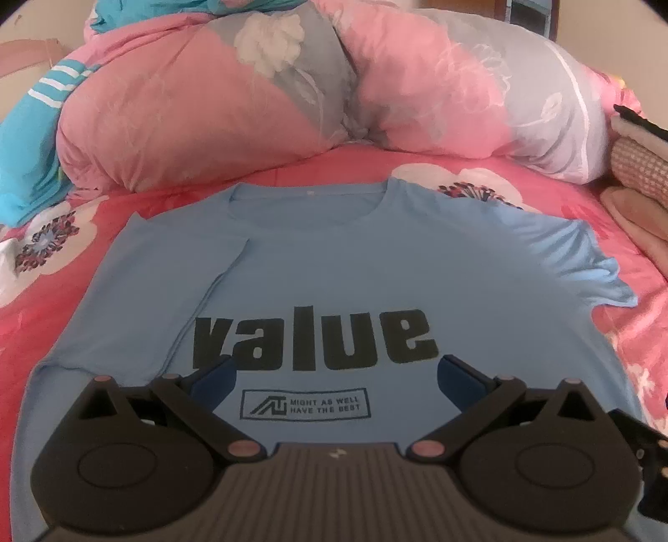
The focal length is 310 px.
Q: Need depth of the point at (116, 410) from the camera. Give it in m.
A: 0.065
Q: If you stretched a string from the point at (350, 72) straight to the point at (297, 154), how long would it be, in m?
A: 0.139
Q: Given the point at (439, 138) and the point at (203, 74), return the one farther from the camera.
A: point at (439, 138)
